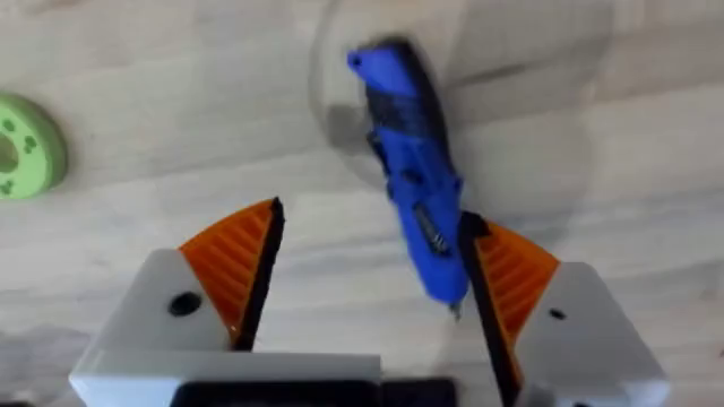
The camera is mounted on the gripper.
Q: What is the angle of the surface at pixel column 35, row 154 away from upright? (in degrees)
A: 87
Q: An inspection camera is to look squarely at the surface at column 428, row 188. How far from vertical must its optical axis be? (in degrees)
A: 10
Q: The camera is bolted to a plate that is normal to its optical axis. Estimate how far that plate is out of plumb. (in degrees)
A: 65
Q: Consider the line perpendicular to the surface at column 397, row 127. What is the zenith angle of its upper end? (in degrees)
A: 13
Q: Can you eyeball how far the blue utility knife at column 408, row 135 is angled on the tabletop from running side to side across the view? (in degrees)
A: 71
